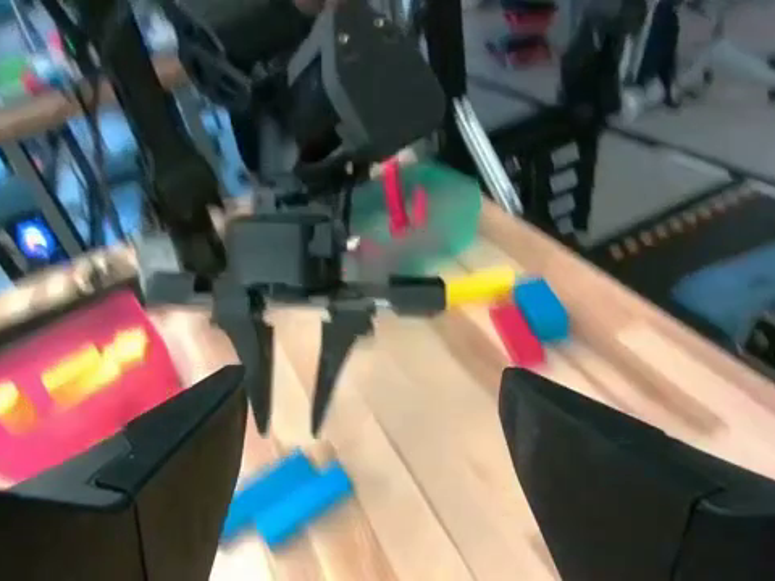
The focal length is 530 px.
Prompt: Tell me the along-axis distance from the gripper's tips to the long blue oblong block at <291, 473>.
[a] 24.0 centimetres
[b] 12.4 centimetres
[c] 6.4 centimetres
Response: [a]

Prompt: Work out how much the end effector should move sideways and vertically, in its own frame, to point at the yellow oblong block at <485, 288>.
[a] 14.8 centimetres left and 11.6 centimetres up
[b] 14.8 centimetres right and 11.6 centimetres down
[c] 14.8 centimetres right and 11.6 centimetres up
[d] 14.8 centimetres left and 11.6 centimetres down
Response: [b]

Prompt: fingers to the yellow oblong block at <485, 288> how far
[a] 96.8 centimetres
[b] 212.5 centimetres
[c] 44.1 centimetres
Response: [c]

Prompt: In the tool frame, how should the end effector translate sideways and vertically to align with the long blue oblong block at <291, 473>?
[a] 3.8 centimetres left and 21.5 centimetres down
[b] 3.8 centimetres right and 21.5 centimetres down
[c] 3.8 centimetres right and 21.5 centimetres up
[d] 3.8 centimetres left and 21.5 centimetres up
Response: [a]

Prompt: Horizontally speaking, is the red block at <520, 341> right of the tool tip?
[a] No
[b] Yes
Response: [b]

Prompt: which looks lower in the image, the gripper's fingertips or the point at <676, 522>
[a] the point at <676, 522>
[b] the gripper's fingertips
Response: [a]

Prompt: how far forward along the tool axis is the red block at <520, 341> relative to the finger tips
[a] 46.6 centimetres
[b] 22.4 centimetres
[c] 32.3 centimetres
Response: [c]

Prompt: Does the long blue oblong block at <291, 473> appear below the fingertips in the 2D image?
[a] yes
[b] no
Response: [a]

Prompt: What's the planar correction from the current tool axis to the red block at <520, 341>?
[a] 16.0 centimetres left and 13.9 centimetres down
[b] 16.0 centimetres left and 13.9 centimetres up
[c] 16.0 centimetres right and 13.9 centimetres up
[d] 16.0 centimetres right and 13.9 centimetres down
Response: [d]

